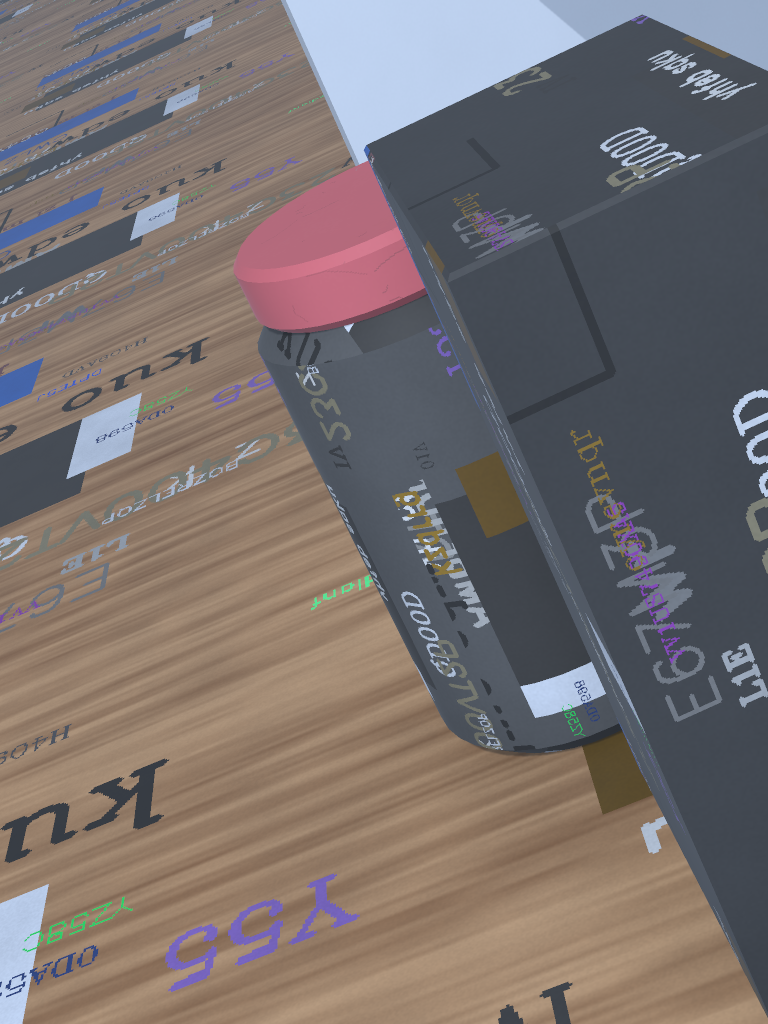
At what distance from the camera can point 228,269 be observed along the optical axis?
0.857 metres

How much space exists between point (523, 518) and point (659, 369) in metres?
0.121

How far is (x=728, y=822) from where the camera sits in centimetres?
26.7

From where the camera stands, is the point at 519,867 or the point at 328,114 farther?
the point at 328,114

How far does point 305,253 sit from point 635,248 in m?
0.126

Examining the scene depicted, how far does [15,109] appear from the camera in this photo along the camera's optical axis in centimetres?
169.9

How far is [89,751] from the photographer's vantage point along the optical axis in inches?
18.99

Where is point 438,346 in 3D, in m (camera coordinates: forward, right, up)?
(0.337, 0.011, 0.033)

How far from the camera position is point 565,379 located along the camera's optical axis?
0.234m

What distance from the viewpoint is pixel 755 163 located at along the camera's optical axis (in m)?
0.225

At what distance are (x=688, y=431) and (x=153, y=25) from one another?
167.7 cm

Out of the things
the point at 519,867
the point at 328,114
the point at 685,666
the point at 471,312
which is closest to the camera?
the point at 471,312

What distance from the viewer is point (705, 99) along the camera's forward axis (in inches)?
9.66

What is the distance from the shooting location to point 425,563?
1.192 feet

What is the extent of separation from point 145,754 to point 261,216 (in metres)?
0.507

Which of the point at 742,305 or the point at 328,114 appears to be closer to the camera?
the point at 742,305

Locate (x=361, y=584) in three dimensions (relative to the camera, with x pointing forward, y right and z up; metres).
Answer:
(0.501, -0.007, -0.021)

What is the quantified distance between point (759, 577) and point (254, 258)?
0.483 ft

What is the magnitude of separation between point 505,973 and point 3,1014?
5.04 inches

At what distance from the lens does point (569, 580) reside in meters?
0.278

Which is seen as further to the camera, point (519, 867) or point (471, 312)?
point (519, 867)

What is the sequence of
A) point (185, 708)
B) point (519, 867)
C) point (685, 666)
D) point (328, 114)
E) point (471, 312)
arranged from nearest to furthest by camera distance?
point (471, 312), point (685, 666), point (519, 867), point (185, 708), point (328, 114)

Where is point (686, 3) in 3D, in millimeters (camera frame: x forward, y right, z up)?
(578, 103, 173)
